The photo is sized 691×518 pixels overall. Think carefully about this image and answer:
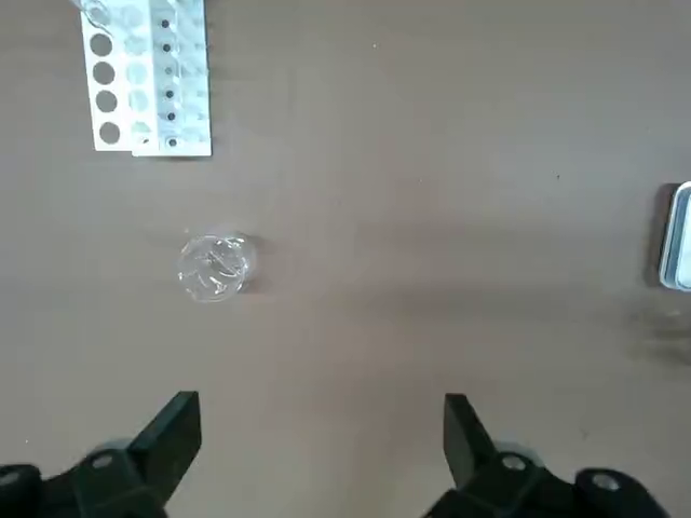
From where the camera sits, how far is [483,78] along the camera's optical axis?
545 mm

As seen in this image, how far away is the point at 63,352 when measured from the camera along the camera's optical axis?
0.59 metres

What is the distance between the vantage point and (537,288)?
0.60 metres

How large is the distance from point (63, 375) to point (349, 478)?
44.6cm

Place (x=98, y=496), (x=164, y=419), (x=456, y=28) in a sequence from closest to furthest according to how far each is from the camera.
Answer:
(x=98, y=496) < (x=164, y=419) < (x=456, y=28)

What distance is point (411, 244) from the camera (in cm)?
58.0

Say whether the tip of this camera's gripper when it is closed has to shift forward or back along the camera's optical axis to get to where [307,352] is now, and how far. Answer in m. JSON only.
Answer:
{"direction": "forward", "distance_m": 0.445}

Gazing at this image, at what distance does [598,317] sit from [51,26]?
0.83 m

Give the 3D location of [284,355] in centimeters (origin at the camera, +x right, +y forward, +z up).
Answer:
(-9.0, 60.1, -13.0)

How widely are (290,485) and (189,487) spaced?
0.505ft

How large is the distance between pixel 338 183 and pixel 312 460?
0.41 meters

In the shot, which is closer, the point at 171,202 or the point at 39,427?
the point at 171,202

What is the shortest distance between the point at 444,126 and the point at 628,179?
27.0cm

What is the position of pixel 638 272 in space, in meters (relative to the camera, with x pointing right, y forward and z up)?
(0.419, 0.598, -0.011)

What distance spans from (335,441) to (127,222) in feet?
1.41

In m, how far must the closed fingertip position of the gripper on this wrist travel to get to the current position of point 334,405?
0.49

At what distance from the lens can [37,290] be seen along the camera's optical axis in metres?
0.57

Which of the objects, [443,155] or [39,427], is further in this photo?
[39,427]

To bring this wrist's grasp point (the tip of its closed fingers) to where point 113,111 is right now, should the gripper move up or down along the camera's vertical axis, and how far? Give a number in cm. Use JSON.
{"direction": "up", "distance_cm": 21.5}

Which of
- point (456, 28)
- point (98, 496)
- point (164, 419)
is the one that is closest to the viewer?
point (98, 496)

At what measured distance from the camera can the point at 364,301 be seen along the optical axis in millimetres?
591

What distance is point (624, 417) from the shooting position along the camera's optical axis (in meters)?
0.64

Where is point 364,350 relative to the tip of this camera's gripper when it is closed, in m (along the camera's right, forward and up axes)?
(0.033, 0.447, -0.072)

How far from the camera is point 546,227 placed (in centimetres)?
58.2

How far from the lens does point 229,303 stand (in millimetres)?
586

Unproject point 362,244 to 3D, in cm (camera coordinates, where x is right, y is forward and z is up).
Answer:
(2.1, 57.7, 2.8)
